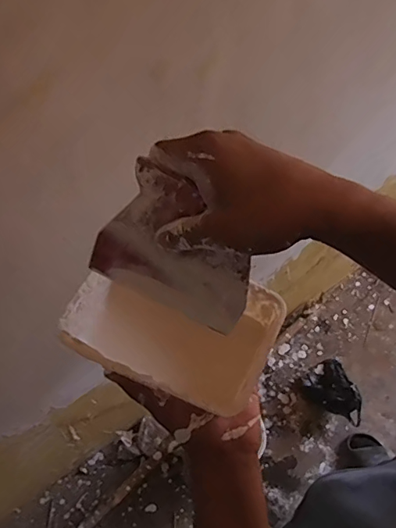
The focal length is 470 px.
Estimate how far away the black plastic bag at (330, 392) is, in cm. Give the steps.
Endpoints: (317, 363), (357, 426)
Actual span: about 22.4 cm
Span in the image = sqrt((357 - 317)^2 + (426 - 363)^2) = 75 px
Depth = focal length * actual span / span in the image = 470 * 22.4 / 75 = 140.4 cm
